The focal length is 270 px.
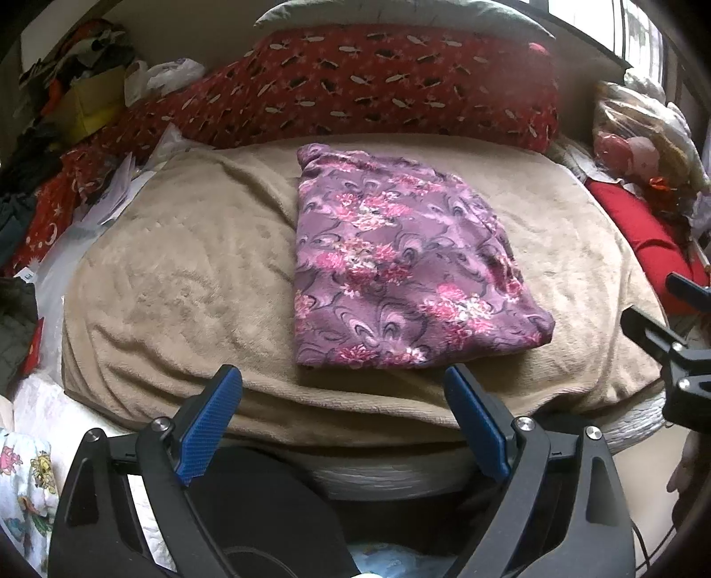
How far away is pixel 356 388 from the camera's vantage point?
213 mm

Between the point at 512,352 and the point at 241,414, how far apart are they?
246 mm

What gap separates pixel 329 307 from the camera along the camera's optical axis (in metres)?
0.220

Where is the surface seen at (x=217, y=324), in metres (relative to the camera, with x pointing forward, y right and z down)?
(0.257, -0.133, 0.034)

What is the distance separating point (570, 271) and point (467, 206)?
15.6 centimetres

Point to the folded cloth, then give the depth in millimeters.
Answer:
(399, 266), 235 millimeters

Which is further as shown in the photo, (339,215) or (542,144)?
(542,144)

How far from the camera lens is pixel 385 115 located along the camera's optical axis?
1.776 feet

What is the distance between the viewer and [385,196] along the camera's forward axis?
288 millimetres

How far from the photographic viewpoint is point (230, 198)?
1.247 feet

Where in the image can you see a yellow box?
(91, 104)

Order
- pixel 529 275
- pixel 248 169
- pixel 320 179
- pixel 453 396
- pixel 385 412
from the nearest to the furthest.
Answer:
pixel 453 396, pixel 385 412, pixel 529 275, pixel 320 179, pixel 248 169

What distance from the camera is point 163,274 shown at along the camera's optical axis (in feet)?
0.983

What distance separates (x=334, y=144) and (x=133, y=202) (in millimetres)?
473

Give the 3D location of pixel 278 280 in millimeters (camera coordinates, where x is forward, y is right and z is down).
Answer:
(278, -71, -11)

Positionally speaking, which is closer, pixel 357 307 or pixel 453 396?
pixel 453 396

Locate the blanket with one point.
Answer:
(186, 284)

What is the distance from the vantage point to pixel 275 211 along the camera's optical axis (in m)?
0.343

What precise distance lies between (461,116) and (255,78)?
496 millimetres

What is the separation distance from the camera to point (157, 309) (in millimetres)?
269
